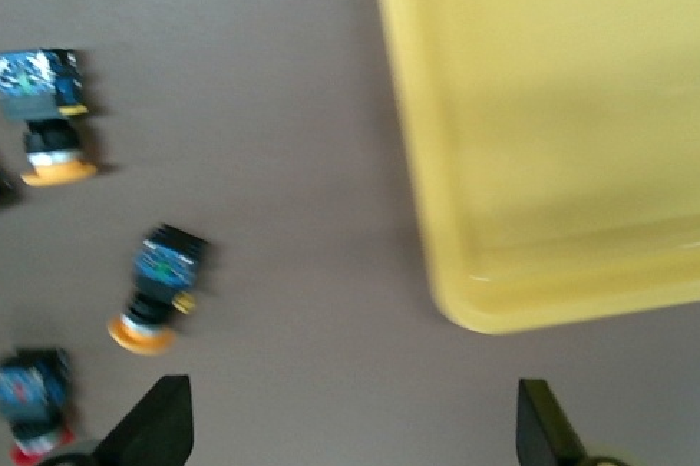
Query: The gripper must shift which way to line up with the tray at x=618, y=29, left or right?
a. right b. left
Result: a.
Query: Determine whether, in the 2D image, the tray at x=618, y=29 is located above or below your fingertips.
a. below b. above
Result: b.
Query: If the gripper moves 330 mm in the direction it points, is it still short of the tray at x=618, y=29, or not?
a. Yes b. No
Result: b.
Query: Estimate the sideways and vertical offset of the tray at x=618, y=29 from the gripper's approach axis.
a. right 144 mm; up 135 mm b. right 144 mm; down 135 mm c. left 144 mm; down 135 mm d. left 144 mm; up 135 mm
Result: a.
